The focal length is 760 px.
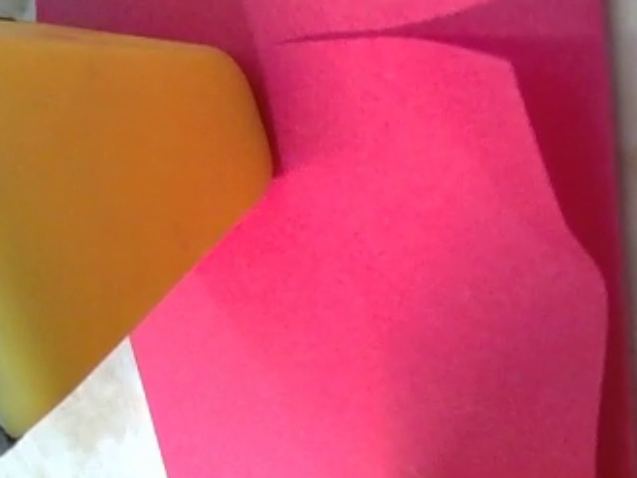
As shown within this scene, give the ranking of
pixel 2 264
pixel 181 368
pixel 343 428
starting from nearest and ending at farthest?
pixel 2 264 → pixel 343 428 → pixel 181 368

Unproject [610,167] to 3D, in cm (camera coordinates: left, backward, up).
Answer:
(-2.1, -5.4, 0.5)

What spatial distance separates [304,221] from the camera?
0.09 m

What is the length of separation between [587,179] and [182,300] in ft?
0.23

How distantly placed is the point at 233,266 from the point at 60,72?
0.132 ft

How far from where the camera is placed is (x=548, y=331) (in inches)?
2.47

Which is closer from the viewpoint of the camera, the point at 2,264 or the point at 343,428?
the point at 2,264

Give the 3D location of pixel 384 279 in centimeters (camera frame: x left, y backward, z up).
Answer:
(-0.7, -7.7, -0.4)

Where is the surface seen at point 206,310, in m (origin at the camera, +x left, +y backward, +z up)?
(0.015, -0.107, -0.010)

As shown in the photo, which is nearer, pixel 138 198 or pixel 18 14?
pixel 138 198

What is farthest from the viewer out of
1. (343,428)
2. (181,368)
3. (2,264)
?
(181,368)

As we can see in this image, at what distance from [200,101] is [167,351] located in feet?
0.18

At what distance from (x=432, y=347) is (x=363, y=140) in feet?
0.07

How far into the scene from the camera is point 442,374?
0.244 ft

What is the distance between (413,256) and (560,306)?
1.7 centimetres

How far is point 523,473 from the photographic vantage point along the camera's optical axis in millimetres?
69

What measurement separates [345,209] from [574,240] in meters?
0.03

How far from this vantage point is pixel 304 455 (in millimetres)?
98

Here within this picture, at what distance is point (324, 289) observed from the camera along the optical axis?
8.5 centimetres

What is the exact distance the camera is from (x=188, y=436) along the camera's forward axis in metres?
0.12

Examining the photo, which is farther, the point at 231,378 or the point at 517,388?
the point at 231,378

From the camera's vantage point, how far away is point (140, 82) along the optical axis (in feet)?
0.23

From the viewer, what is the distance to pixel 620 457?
2.36 inches
